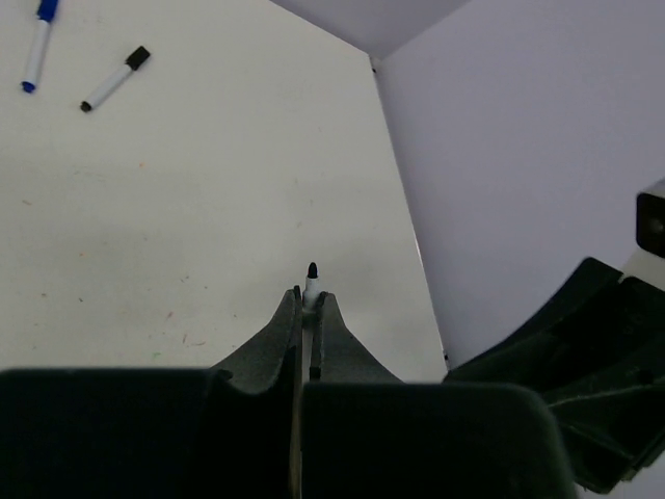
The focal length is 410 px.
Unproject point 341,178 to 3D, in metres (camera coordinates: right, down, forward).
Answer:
(0.016, -0.118, 0.651)

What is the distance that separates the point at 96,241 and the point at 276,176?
249 millimetres

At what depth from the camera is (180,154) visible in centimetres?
43.9

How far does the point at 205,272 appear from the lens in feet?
1.401

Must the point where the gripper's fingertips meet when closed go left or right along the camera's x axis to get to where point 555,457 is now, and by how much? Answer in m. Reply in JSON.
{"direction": "right", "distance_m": 0.024}

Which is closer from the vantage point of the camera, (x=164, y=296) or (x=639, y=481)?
(x=164, y=296)

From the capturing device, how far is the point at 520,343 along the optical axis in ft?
0.737

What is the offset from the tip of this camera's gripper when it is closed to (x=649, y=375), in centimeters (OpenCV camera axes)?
(15.6, 4.0, 3.9)

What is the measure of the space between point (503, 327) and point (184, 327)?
57.8cm

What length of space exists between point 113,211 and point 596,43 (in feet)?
2.387

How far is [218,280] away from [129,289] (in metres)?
0.095

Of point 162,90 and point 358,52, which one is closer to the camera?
point 162,90

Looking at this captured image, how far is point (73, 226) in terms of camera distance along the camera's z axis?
34.3 cm

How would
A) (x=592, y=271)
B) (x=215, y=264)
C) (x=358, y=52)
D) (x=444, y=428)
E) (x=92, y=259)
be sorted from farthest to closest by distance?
(x=358, y=52), (x=215, y=264), (x=92, y=259), (x=592, y=271), (x=444, y=428)

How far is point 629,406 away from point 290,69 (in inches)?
23.21

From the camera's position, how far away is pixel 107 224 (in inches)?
14.36

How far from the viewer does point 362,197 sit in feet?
2.235

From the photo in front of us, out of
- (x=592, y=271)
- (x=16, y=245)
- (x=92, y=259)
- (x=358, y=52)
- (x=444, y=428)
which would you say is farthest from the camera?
(x=358, y=52)

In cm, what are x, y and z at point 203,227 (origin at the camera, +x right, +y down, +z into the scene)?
(-13.8, -2.7, 43.8)

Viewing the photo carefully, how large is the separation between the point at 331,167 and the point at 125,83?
31.3cm

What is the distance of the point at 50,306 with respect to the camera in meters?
0.317

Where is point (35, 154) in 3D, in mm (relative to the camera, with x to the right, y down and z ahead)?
(-246, -81, 335)

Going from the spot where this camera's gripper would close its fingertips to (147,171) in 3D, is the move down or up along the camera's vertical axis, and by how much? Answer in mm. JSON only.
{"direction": "up", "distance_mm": 99}

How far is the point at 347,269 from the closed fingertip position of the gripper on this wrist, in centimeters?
45.8

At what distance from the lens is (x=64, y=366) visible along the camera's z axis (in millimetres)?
315

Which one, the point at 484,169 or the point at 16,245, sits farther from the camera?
the point at 484,169

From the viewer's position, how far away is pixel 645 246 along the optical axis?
8.69 inches
